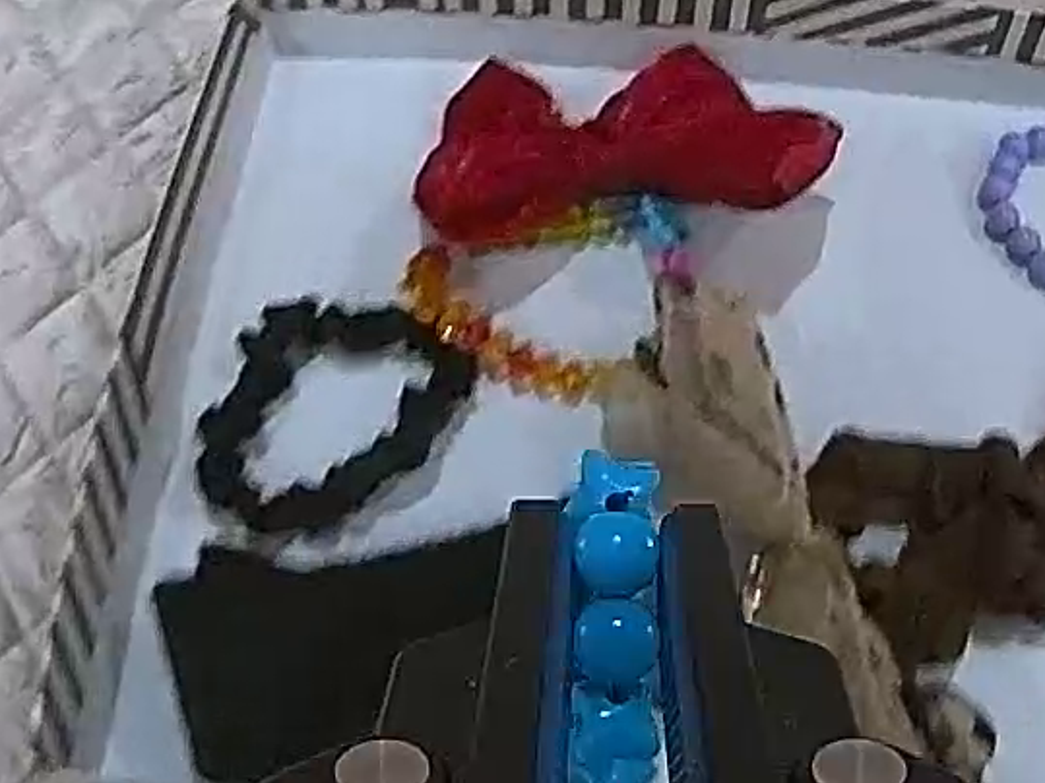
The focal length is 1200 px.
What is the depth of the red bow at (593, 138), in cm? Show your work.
Physical size ≈ 10.1 cm
Endpoints: (425, 159), (815, 112)
Size in the image = √((815 - 425)² + (159 - 112)²) = 393 px
Depth = focal length · physical size / size in the image = 1200 · 10.1 / 393 = 30.8 cm
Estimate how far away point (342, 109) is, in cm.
33.9
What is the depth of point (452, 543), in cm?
23.9
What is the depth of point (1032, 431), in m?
0.289
